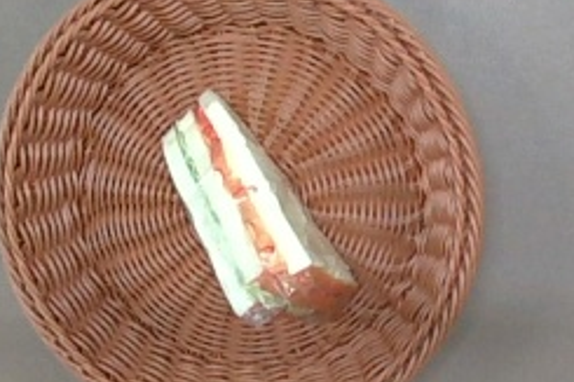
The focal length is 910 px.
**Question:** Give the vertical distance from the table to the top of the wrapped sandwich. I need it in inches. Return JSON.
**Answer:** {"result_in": 5.1}

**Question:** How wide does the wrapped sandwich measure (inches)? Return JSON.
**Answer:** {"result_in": 2.3}

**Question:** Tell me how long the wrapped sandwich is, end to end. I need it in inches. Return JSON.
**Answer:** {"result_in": 5.6}

